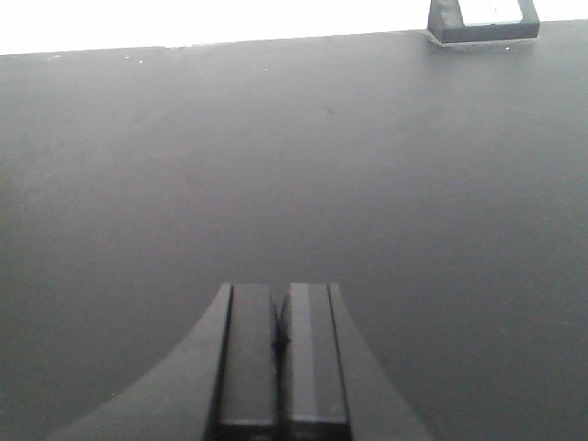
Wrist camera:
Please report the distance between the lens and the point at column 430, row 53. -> 70.2 cm
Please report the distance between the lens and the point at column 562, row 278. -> 29.5 cm
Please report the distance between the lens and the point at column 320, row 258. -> 32.4 cm
